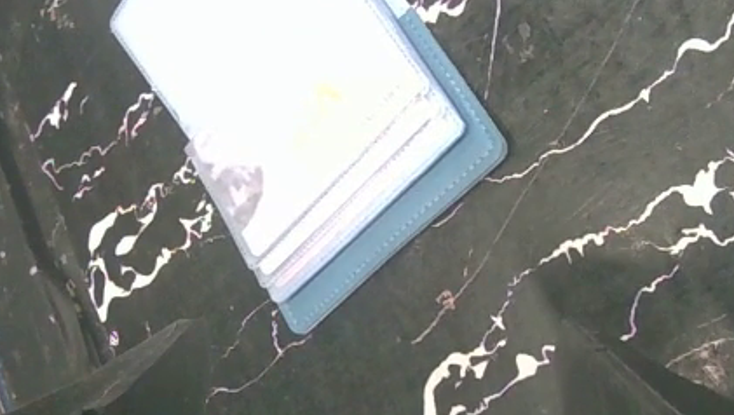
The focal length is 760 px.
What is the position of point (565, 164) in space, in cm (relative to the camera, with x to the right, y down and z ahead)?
(5.6, -1.2, 21.0)

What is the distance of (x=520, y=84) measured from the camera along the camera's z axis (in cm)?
21.8

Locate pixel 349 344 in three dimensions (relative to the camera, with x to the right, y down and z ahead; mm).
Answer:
(-6, 47, 256)

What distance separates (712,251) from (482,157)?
69 millimetres

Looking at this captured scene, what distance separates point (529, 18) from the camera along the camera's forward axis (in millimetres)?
217

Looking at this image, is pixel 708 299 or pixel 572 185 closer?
pixel 708 299

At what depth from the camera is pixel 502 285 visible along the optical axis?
8.73 inches

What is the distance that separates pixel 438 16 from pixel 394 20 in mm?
14

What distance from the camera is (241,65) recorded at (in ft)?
0.88

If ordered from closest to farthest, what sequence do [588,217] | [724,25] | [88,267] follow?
[724,25] < [588,217] < [88,267]

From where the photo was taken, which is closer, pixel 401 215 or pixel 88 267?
pixel 401 215

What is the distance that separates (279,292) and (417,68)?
0.09 m

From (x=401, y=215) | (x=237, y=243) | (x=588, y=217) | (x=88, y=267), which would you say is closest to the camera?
(x=588, y=217)

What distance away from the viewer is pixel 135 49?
298 mm

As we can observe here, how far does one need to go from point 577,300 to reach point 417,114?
0.235 ft

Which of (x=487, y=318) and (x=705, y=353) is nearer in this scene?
(x=705, y=353)

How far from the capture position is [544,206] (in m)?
0.21

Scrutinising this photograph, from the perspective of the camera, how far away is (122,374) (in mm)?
110

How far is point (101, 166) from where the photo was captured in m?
0.34

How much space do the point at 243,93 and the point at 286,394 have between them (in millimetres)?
109

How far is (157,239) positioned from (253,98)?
0.285 ft

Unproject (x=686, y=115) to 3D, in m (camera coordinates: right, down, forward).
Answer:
(0.081, -0.023, 0.191)

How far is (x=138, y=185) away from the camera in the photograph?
1.061ft
